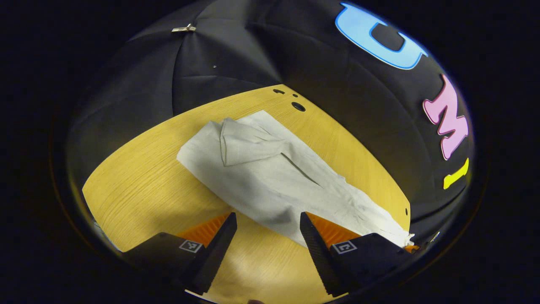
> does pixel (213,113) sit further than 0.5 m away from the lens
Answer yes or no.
No
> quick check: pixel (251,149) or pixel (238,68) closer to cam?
Pixel (251,149)
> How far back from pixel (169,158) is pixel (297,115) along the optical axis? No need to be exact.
0.23 m
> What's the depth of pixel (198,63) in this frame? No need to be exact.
0.36 m
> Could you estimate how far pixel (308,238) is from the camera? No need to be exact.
0.10 m
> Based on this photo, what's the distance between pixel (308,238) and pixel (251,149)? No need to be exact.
0.16 m
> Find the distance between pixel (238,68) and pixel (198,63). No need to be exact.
0.18 m
